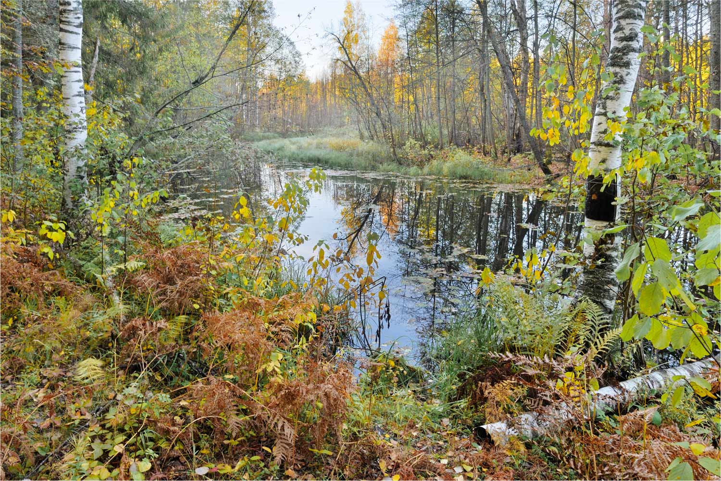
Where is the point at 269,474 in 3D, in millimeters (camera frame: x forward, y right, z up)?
(2016, -468, -1211)

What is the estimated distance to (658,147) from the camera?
2.96 metres

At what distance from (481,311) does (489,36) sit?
1098 centimetres

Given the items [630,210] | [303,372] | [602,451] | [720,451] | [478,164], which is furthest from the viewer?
[478,164]

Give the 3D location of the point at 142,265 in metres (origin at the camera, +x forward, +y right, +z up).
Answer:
(3.78, -2.11, -0.24)

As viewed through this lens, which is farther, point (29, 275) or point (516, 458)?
point (29, 275)

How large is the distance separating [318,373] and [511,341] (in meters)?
2.04

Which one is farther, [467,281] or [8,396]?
[467,281]

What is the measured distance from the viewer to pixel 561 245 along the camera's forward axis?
23.3 feet

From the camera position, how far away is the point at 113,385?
2467 mm

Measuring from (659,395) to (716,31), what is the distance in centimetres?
903

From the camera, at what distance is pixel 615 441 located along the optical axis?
2143mm

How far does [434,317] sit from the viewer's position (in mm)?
4750

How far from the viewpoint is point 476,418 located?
2852mm

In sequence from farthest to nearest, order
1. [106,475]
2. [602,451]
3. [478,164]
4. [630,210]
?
[478,164], [630,210], [602,451], [106,475]

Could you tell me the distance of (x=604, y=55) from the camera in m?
9.40

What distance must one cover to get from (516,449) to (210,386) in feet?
5.98

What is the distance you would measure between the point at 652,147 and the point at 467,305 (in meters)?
2.55

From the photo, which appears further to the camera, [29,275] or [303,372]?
[29,275]

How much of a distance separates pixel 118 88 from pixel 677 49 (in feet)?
64.7

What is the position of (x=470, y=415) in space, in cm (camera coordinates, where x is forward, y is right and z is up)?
(290, 82, -130)

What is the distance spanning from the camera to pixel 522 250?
7.13m

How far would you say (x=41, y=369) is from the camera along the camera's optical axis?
8.22ft
